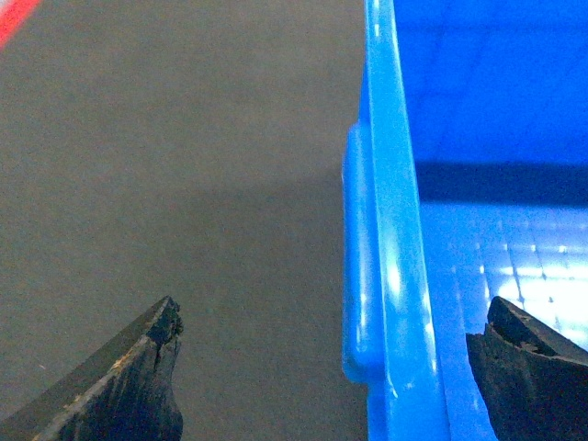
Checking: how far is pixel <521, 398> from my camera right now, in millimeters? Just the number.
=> 82
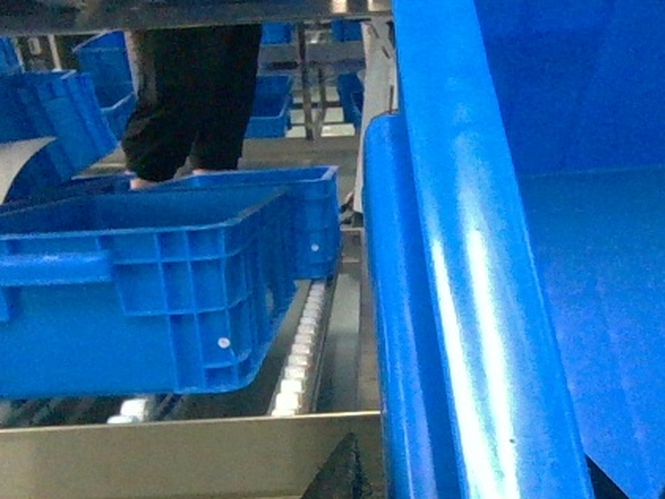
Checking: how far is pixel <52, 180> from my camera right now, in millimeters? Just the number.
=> 1126
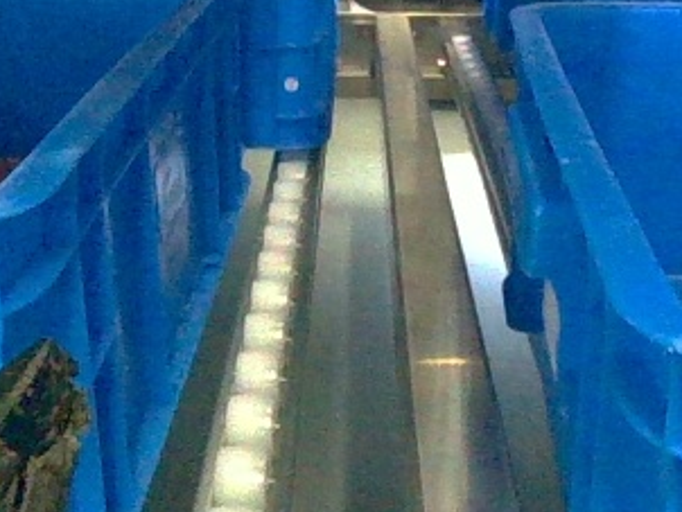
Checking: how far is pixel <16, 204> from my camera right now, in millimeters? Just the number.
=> 220
